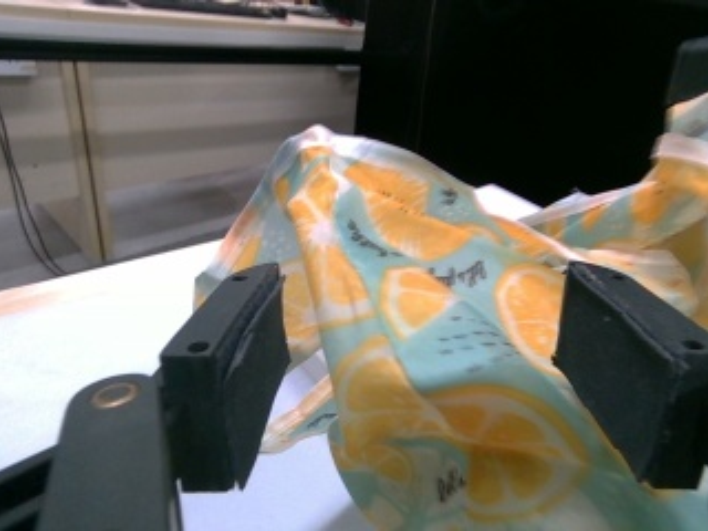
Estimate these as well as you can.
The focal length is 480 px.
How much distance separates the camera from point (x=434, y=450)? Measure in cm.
Approximately 10.1 centimeters.
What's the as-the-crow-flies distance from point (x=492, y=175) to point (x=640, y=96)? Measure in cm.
My estimate is 50.3 centimeters.
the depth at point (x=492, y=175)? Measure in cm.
Approximately 162.0 centimeters.
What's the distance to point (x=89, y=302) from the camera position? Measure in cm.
Estimated at 41.2 centimeters.
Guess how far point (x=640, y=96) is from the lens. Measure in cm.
It's roughly 123.4 centimeters from the lens.
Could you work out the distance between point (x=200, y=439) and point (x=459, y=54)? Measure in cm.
Approximately 171.5 centimeters.
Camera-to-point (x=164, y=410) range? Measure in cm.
Depth: 7.1 centimeters.
